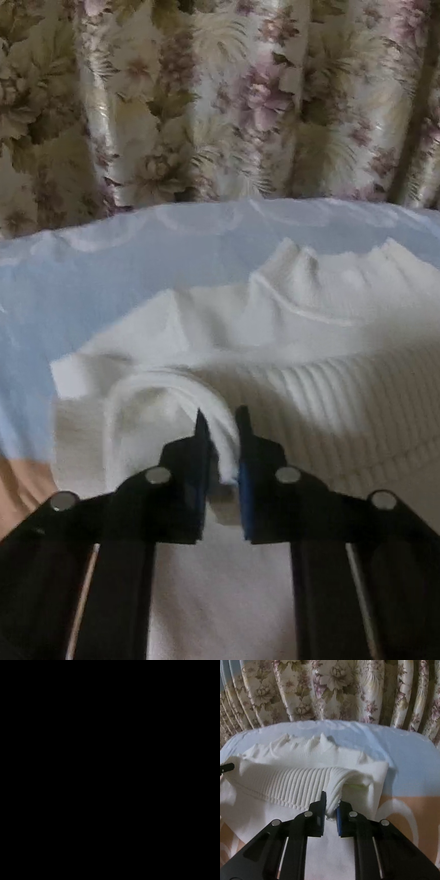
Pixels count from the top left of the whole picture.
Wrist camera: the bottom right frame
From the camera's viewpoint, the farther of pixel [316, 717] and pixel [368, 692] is pixel [316, 717].
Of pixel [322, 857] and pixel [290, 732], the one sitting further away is pixel [290, 732].
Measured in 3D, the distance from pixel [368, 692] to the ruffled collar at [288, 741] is 13.7 inches.
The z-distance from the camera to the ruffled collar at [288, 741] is 10.5 inches.
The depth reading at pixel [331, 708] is 16.0 inches.
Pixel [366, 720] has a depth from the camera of 16.1 inches.
